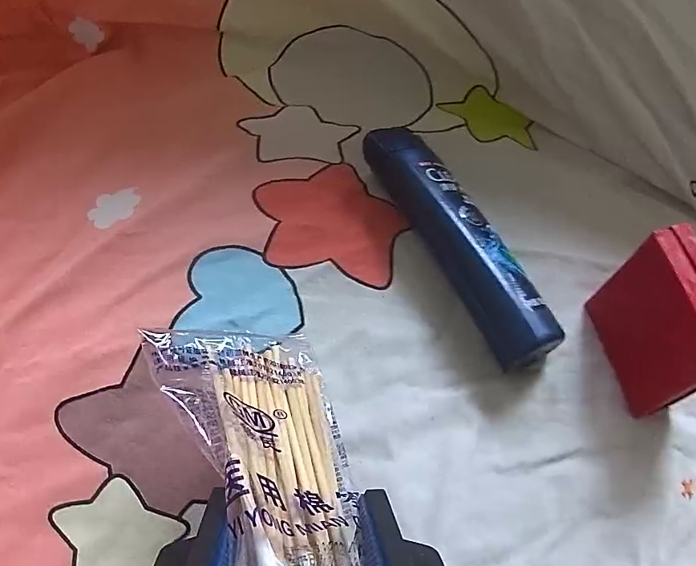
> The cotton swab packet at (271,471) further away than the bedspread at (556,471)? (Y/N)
N
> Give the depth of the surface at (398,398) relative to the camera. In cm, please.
Approx. 20.3 cm
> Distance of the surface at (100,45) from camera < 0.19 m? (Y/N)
N
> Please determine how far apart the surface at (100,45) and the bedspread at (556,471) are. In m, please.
Approx. 0.385 m
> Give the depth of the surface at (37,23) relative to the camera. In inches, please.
Approx. 10.8 in
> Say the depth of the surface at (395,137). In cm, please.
Approx. 24.7 cm
